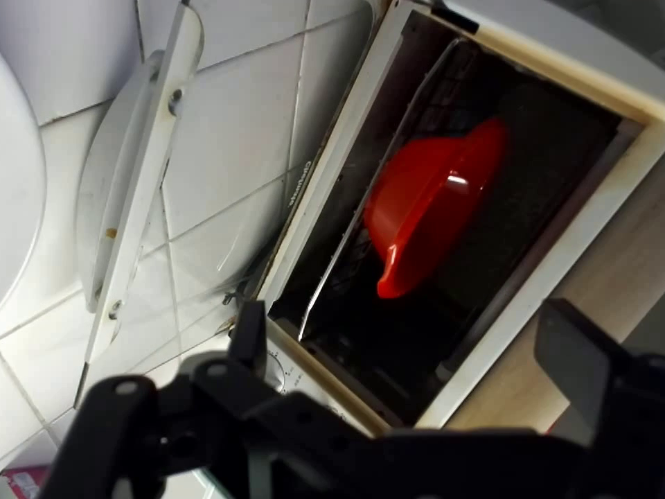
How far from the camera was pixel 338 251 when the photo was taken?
1.255 feet

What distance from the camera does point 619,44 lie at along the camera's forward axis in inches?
10.22

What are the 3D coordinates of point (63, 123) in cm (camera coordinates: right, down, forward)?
(-11.9, -5.6, 22.0)

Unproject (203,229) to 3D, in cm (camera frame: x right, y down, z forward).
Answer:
(-9.0, -1.4, 35.0)

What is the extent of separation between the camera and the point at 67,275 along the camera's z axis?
0.28 metres

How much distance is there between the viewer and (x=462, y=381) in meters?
0.36

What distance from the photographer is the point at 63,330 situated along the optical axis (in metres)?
0.30

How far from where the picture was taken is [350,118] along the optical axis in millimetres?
353

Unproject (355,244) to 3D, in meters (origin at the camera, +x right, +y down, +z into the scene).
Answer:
(0.020, -0.004, 0.444)

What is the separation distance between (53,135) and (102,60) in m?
0.04

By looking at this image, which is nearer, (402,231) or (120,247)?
(120,247)

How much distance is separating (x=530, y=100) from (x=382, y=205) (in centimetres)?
25.2

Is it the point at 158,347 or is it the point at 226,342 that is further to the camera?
the point at 226,342

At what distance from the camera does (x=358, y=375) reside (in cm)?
42.5

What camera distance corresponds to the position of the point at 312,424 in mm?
89

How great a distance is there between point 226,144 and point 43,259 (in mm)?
124

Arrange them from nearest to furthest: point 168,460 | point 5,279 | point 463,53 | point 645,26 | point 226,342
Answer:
1. point 168,460
2. point 5,279
3. point 463,53
4. point 226,342
5. point 645,26

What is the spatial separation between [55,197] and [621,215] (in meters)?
0.34

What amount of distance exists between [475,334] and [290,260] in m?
0.15

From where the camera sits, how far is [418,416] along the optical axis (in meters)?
0.41

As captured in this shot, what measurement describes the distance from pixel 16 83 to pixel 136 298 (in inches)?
7.42

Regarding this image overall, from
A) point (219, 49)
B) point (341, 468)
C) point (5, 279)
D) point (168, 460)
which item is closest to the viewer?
point (341, 468)

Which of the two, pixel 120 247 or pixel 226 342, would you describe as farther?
pixel 226 342
